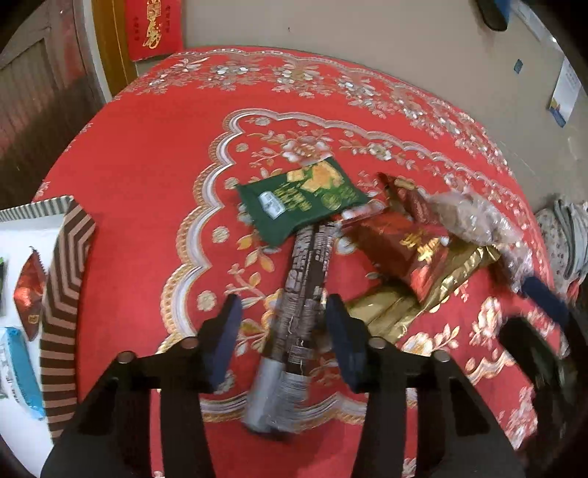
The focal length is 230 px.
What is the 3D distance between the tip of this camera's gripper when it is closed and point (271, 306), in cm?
0.8

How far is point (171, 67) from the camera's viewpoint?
11.35 inches

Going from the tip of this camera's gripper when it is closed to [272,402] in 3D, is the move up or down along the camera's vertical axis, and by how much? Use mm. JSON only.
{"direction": "down", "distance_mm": 53}

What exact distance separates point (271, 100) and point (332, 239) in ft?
0.65

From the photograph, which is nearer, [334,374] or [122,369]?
[122,369]

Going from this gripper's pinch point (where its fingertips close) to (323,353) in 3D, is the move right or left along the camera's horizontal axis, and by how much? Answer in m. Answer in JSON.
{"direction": "right", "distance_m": 0.025}

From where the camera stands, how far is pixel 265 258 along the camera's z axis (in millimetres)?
145

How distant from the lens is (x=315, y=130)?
0.710 ft

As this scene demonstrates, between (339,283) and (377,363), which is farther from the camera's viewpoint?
(339,283)

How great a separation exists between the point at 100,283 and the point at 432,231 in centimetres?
23.7

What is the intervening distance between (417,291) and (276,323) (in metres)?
0.08

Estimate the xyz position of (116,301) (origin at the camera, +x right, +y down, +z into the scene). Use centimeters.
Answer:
(-11.0, 4.0, 11.7)

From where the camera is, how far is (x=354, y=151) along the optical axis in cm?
21.0

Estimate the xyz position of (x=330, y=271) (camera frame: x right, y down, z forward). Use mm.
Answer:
(31, 20, 147)

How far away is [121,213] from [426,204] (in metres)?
0.25

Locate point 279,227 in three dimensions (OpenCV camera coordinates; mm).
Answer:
(-2, -9, 143)

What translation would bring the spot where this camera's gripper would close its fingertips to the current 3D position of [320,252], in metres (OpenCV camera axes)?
(0.024, -0.028, 0.012)

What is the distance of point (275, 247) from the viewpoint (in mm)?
149

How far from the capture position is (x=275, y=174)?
0.18 meters

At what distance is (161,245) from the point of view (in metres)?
0.14

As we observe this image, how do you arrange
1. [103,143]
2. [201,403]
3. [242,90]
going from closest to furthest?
1. [201,403]
2. [103,143]
3. [242,90]

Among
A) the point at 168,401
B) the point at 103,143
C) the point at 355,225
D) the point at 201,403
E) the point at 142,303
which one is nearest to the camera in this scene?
the point at 168,401

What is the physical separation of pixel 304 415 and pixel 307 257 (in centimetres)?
9.8

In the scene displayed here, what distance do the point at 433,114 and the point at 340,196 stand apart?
1.194 ft

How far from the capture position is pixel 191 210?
0.510ft

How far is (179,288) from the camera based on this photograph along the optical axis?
12.9 centimetres

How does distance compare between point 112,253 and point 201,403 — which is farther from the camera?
point 112,253
